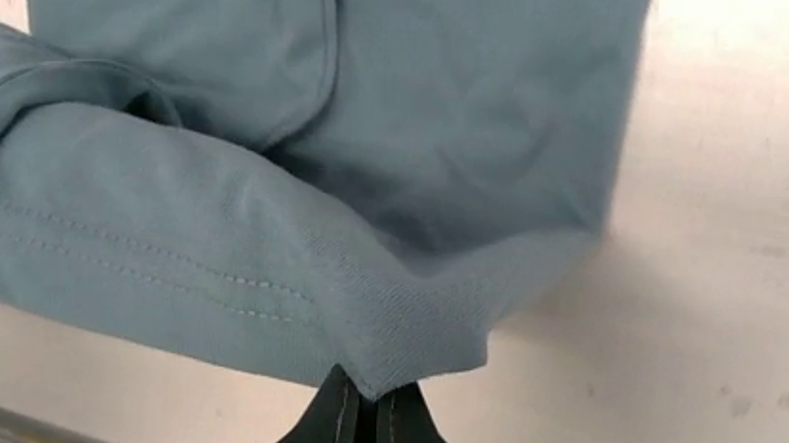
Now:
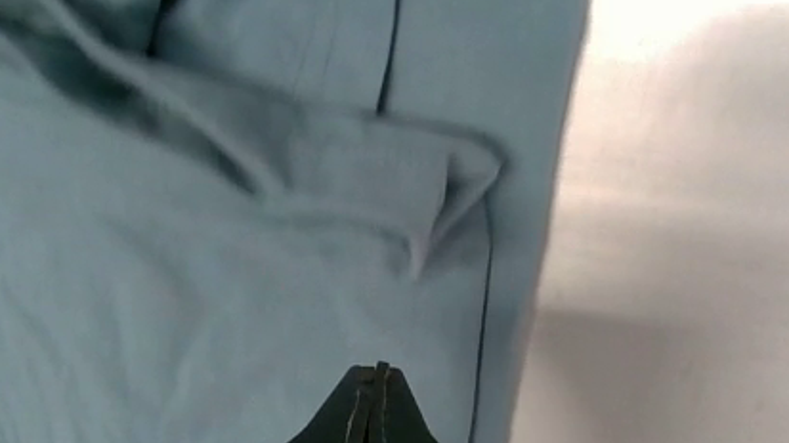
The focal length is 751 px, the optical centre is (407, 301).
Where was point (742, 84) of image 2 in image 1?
out of view
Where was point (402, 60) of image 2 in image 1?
out of view
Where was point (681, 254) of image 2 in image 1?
out of view
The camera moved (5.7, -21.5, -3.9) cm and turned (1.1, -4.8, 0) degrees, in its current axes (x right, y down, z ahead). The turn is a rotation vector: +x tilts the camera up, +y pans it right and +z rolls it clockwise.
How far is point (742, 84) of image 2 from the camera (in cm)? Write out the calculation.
In image 1: out of view, so can't triangulate
Depth ≈ 16.7 cm
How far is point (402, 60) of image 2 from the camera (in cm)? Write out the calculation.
In image 1: out of view, so can't triangulate
Depth ≈ 19.7 cm
